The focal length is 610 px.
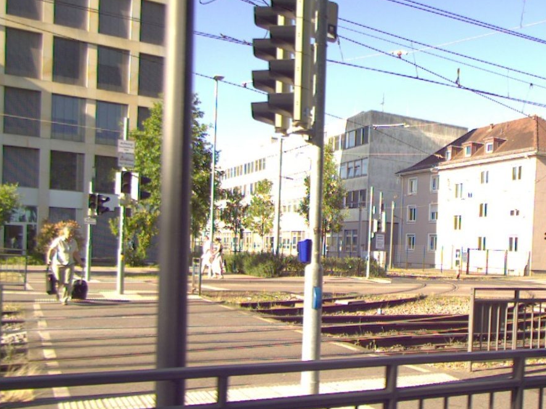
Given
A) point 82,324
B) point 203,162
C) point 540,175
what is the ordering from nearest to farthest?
1. point 82,324
2. point 203,162
3. point 540,175

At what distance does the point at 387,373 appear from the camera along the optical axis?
6.40 meters

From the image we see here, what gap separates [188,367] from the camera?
264 inches

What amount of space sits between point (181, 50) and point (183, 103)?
0.18 meters

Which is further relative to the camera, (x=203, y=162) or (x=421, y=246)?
(x=421, y=246)

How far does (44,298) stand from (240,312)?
4.50 metres

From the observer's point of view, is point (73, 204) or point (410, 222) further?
point (410, 222)

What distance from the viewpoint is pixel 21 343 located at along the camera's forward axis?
8356 mm

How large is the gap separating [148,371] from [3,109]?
4121cm

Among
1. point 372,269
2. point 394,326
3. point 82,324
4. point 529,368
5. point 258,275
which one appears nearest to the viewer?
point 529,368

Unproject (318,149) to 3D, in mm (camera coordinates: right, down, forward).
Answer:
(415, -463, 5413)

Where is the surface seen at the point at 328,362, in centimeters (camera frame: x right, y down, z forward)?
(66, 182, 713)

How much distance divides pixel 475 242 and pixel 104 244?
32.4 meters

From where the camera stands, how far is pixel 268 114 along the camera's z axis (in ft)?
17.6

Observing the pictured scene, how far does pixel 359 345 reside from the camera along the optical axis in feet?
28.0

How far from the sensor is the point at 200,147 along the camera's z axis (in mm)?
29717

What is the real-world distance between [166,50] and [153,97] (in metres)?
0.17

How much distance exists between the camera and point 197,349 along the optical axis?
8051mm

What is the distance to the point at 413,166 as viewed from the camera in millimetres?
64336

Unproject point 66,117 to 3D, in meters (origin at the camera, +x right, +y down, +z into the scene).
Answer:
(-13.93, -5.58, 45.13)

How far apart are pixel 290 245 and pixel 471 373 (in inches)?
111

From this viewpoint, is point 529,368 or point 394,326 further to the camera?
point 394,326

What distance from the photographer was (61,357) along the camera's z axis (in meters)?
7.20
